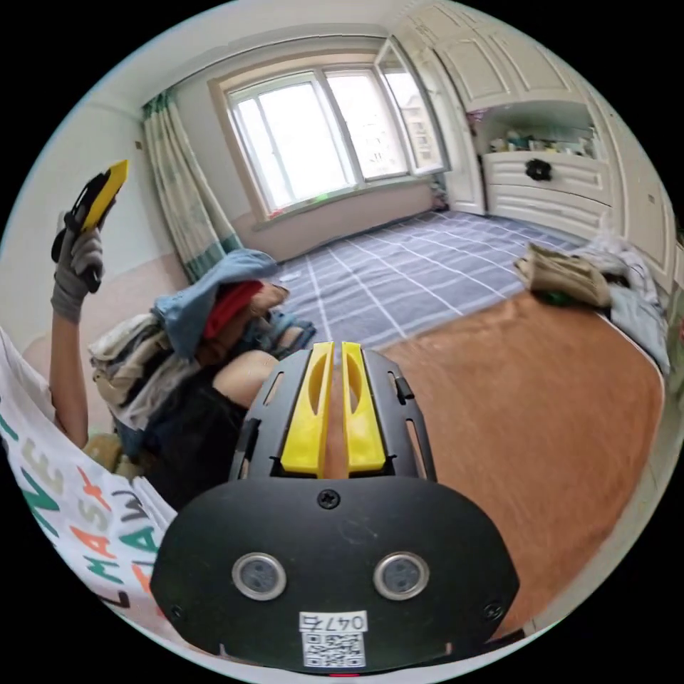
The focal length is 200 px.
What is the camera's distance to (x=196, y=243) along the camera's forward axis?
4.748 ft

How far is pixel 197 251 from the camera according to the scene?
4.795 ft

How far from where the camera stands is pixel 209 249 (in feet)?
4.902
